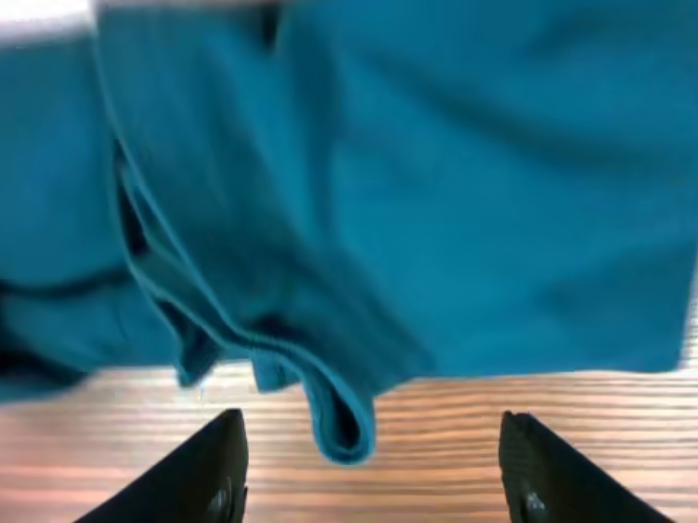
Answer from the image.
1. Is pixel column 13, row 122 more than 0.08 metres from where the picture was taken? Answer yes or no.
Yes.
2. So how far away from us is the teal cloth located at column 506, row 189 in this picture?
0.164 metres, roughly.
